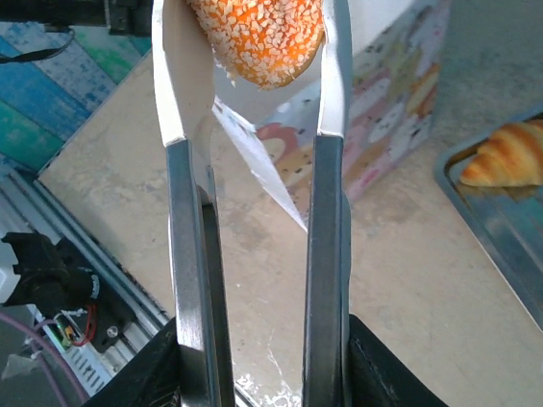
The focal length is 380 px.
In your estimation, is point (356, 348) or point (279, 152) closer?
point (356, 348)

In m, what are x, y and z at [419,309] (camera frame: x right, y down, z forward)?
(0.172, 0.124, 0.441)

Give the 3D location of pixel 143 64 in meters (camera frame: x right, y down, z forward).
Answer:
(-0.245, -0.266, 0.714)

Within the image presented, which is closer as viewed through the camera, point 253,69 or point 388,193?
point 253,69

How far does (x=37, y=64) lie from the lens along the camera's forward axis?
2.087 ft

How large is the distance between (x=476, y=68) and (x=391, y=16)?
0.34m

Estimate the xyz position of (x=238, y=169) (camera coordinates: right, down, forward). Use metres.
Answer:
(-0.050, -0.052, 0.573)

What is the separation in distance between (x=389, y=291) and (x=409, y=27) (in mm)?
295

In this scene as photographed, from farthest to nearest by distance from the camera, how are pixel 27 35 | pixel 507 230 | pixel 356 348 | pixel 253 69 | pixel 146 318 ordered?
pixel 27 35 → pixel 146 318 → pixel 507 230 → pixel 253 69 → pixel 356 348

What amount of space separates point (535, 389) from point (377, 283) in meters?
0.18

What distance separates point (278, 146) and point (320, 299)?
0.23m

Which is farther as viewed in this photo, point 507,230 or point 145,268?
point 145,268

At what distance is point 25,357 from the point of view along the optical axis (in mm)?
548

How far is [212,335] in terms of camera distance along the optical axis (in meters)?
0.08

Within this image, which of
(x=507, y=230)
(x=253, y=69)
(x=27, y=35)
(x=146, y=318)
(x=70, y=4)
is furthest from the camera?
(x=27, y=35)

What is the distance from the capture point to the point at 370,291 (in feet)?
1.52

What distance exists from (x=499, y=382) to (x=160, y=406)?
444 millimetres

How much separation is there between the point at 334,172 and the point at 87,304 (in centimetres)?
55.1

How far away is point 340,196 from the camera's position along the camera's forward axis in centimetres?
8.7

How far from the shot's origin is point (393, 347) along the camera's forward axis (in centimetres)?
43.4

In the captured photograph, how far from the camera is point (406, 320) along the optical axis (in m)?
0.44

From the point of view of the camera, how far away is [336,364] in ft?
0.25

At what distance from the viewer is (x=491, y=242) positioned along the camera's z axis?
445 millimetres
